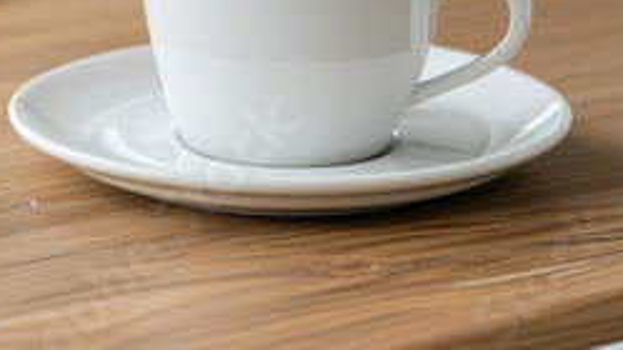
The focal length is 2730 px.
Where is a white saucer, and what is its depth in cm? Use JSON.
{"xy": [161, 166], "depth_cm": 74.5}
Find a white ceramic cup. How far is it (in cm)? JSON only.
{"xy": [306, 26], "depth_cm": 73.5}
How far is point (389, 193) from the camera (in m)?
0.721
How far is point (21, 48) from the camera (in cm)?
89.5
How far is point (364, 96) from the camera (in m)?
0.744
